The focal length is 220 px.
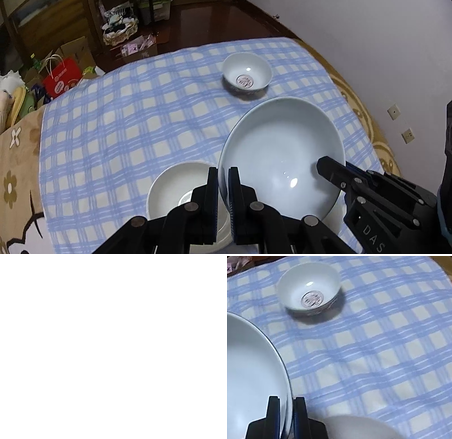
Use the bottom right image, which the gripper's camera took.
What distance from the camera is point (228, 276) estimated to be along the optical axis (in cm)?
103.5

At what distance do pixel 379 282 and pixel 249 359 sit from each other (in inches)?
13.24

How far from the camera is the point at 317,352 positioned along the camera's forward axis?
1.067 ft

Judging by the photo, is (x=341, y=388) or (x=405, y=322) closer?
(x=341, y=388)

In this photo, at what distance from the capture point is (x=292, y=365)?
323mm

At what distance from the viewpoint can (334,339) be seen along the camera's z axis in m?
0.348

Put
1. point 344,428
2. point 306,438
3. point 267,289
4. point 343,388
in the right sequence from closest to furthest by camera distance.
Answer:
point 306,438
point 344,428
point 343,388
point 267,289

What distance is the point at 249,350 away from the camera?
0.448 ft

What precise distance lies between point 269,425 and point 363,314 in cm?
30.7

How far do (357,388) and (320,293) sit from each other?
198 millimetres

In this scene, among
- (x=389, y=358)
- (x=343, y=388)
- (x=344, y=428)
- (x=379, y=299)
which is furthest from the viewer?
(x=379, y=299)

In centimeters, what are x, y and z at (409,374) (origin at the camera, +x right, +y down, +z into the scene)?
(10.6, 4.0, 31.3)

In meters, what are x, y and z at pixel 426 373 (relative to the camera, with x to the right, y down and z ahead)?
(0.137, 0.038, 0.314)

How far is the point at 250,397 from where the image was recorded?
0.470 feet

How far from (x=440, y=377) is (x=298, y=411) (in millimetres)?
275

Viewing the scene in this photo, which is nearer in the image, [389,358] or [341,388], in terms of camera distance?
[341,388]

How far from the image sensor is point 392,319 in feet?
1.189

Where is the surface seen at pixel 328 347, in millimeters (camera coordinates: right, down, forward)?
(-18, -1, 339)

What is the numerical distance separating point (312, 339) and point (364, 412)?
143 millimetres

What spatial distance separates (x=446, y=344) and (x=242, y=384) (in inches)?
12.69

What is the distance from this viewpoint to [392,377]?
1.018 feet

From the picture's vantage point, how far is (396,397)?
289 mm

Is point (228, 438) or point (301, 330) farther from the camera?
point (301, 330)
